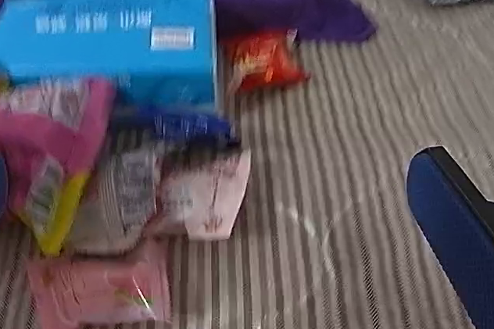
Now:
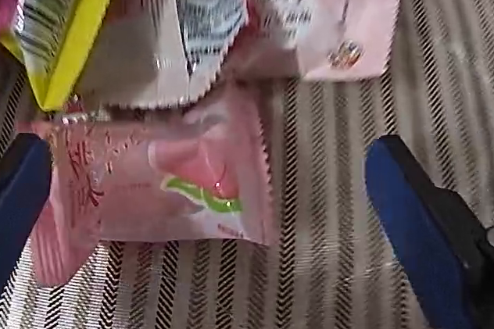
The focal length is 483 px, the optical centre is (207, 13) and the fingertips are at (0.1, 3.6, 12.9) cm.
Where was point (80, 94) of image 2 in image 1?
[64, 244]
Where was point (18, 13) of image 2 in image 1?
[28, 200]
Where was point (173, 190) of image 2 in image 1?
[118, 295]
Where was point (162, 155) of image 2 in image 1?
[111, 277]
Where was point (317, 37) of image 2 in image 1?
[197, 213]
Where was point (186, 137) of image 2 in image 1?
[124, 268]
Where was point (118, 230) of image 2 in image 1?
[90, 317]
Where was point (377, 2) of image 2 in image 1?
[234, 192]
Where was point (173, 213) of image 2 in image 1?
[118, 307]
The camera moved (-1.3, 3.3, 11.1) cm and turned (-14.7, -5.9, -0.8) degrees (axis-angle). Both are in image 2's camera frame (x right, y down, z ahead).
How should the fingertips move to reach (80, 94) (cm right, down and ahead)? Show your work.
In image 1: (64, 244)
Lens distortion: too large to triangulate
Depth ≈ 13.4 cm
Right of the camera ≈ -3.7 cm
Down from the camera ≈ 2.3 cm
From the fingertips = (right, down, depth) − fingertips = (-3.7, 2.3, 13.4) − (0.1, 3.6, 12.9) = (-3.8, -1.3, 0.5) cm
Between the fingers? maybe
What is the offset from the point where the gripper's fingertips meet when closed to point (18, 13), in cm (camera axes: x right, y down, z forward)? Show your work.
In image 1: (28, 200)
Lens distortion: too large to triangulate
Depth ≈ 12.4 cm
Right of the camera ≈ -5.1 cm
Down from the camera ≈ 0.0 cm
From the fingertips = (right, down, depth) − fingertips = (-5.1, 0.0, 12.4) − (0.1, 3.6, 12.9) = (-5.2, -3.6, -0.5) cm
Between the fingers? no
